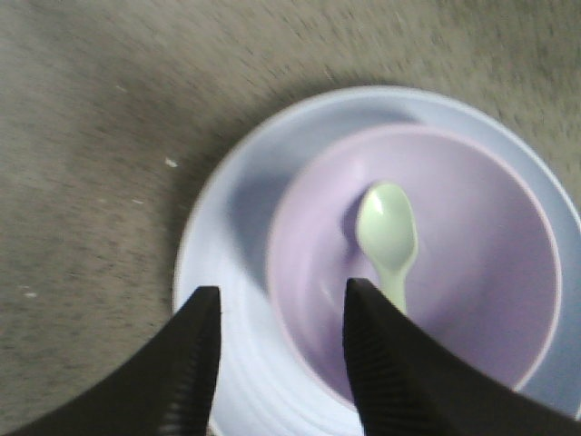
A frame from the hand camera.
<question>Which way, and how far, should the hand shift sideways to be centered on the plate near 267,395 in inches?</question>
<answer>left by 0.2</answer>
<question>what's the side-to-side gap from the fingers to the bowl near 483,285
Measure in inches.</question>
<answer>right by 4.4</answer>
<question>Approach-axis distance from fingertips to the bowl near 483,285, please. Measure in inches. Digits only.</question>
<answer>4.2</answer>
